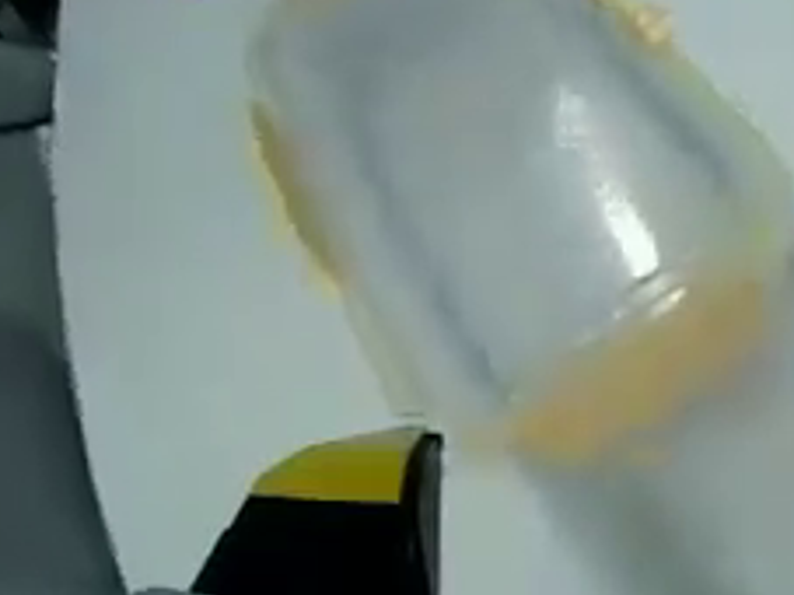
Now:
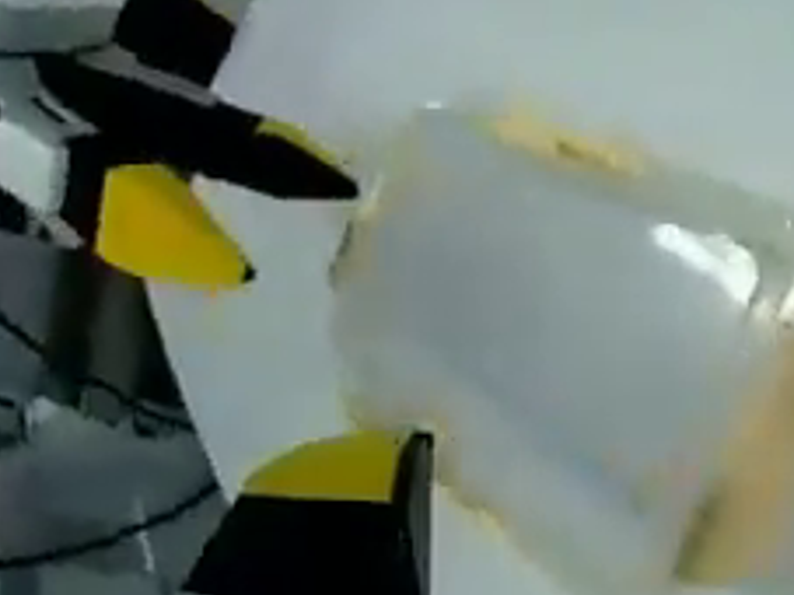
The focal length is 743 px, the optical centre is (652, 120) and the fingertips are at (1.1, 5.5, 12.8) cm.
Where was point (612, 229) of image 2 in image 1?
[589, 81]
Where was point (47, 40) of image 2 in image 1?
out of view
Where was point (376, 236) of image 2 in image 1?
out of view
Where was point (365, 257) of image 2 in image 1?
out of view
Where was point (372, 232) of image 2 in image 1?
out of view
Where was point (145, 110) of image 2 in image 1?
out of view
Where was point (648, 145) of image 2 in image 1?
[666, 17]
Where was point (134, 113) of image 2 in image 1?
out of view
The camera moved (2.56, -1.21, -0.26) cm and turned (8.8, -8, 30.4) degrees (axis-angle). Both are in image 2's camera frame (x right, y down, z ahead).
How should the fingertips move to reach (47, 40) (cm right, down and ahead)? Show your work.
Match in image 1: out of view, so can't triangulate
Depth by eye ≈ 20.7 cm
Right of the camera ≈ -22.6 cm
Down from the camera ≈ -3.0 cm
From the fingertips = (right, down, depth) − fingertips = (-22.6, -3.0, 20.7) − (1.1, 5.5, 12.8) = (-23.7, -8.5, 7.9) cm
Would closing now pinch that exact spot? no
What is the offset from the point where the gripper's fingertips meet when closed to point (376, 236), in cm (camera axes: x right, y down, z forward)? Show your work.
Match in image 1: out of view, so can't triangulate
Depth by eye ≈ 25.0 cm
Right of the camera ≈ -9.9 cm
Down from the camera ≈ 4.1 cm
From the fingertips = (right, down, depth) − fingertips = (-9.9, 4.1, 25.0) − (1.1, 5.5, 12.8) = (-11.0, -1.4, 12.2) cm
Would closing now pinch that exact spot? no
